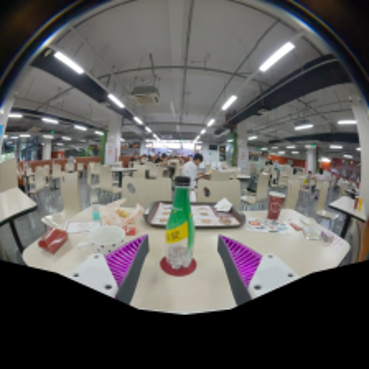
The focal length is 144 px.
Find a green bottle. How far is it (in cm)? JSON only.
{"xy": [178, 234], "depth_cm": 26.4}
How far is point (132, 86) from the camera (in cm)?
375.4
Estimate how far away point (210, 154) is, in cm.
730.4
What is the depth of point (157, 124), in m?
6.838
